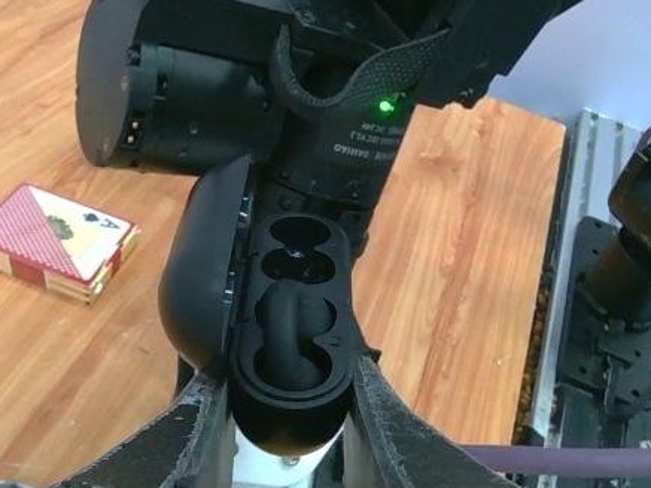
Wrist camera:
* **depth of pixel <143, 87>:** 18.4 centimetres.
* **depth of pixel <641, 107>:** 75.0 centimetres.
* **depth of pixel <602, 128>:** 74.3 centimetres.
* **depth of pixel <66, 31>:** 63.8 centimetres.
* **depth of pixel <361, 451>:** 10.1 centimetres.
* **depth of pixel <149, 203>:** 49.9 centimetres.
